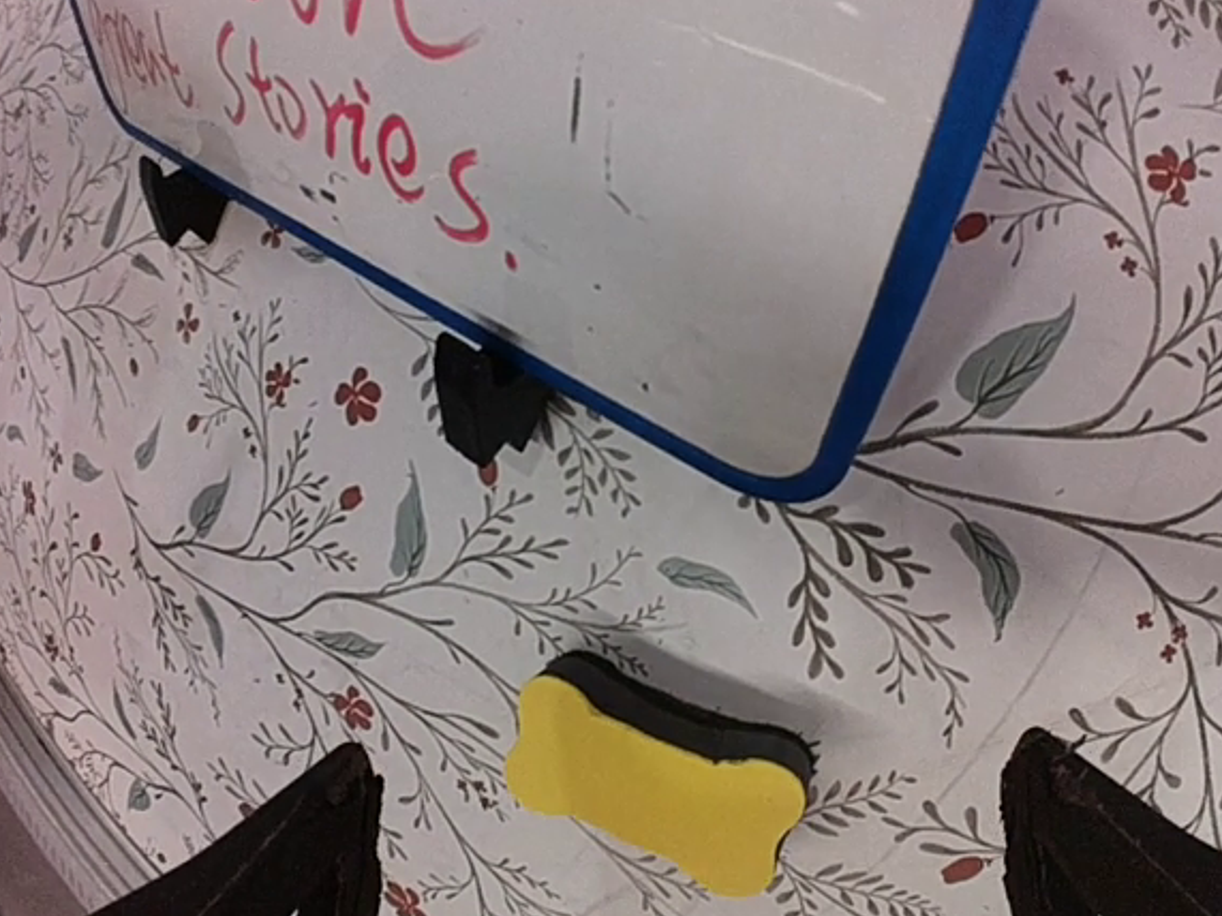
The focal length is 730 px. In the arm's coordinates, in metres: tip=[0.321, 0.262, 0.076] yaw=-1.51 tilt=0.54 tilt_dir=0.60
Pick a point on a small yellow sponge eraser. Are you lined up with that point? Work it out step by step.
Small yellow sponge eraser: pixel (694, 786)
Where the gripper would land: (779, 646)
Offset right in the picture ≈ -0.015 m
Offset up in the picture ≈ -0.028 m
Picture right, in the arm's axes = (cos(yaw), sin(yaw)) = (cos(-1.51), sin(-1.51)) = (0.061, -0.998)
Picture up, in the arm's axes = (-sin(yaw), cos(yaw)) = (0.998, 0.061)
Move = offset right × picture right + offset up × picture up = -0.015 × (0.061, -0.998) + (-0.028) × (0.998, 0.061) = (-0.029, 0.013) m
Goal = tip + move = (0.321, 0.262) + (-0.029, 0.013) = (0.292, 0.275) m
Distance to move = √((-0.029)² + 0.013²) = 0.032 m
Lined up (within 0.02 m)? 0.032 ≥ 0.02, so no
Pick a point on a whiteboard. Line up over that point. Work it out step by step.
Whiteboard: pixel (628, 138)
Where the gripper would land: (779, 646)
Offset right in the picture ≈ -0.007 m
Offset up in the picture ≈ 0.091 m
Picture right, in the arm's axes = (cos(yaw), sin(yaw)) = (cos(-1.51), sin(-1.51)) = (0.061, -0.998)
Picture up, in the arm's axes = (-sin(yaw), cos(yaw)) = (0.998, 0.061)
Move = offset right × picture right + offset up × picture up = -0.007 × (0.061, -0.998) + 0.091 × (0.998, 0.061) = (0.090, 0.013) m
Goal = tip + move = (0.321, 0.262) + (0.090, 0.013) = (0.411, 0.275) m
Distance to move = √(0.090² + 0.013²) = 0.091 m
Lined up to begin with (within 0.02 m)? 0.091 ≥ 0.02, so no
